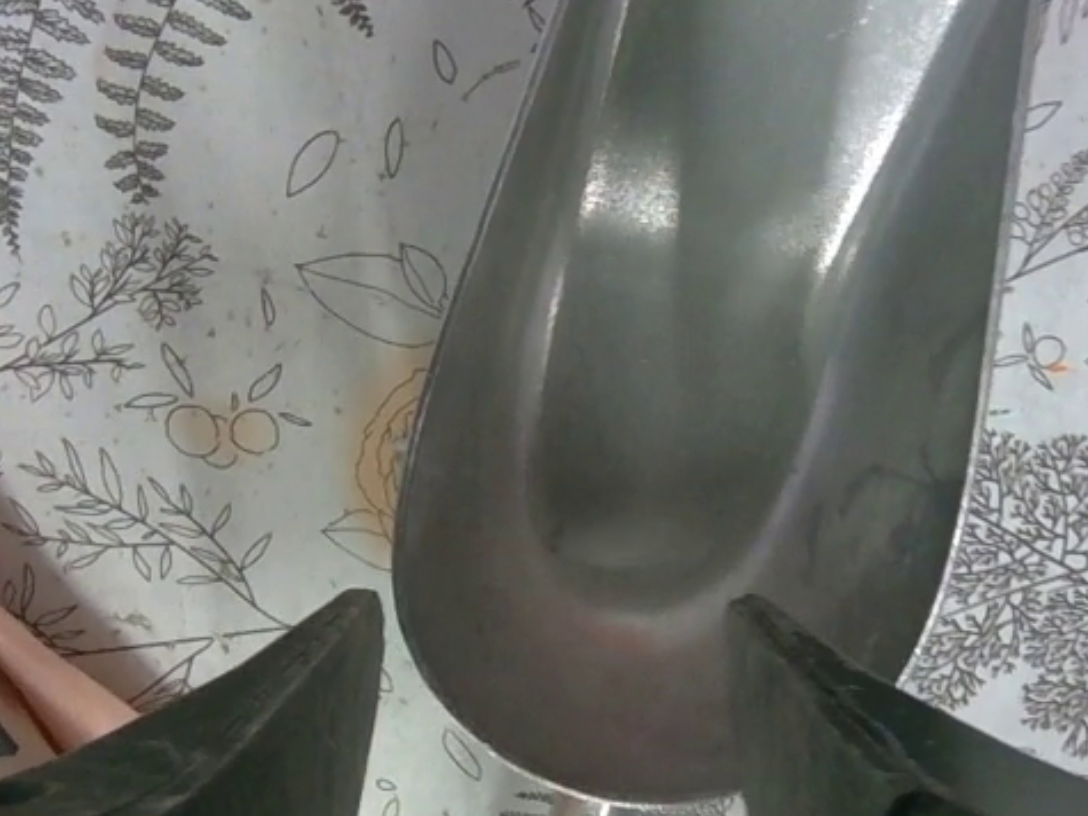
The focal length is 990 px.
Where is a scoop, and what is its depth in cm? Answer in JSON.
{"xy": [692, 436], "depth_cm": 16.8}
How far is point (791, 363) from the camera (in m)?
0.16
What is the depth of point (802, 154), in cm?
15.1
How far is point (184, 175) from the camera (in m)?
0.16
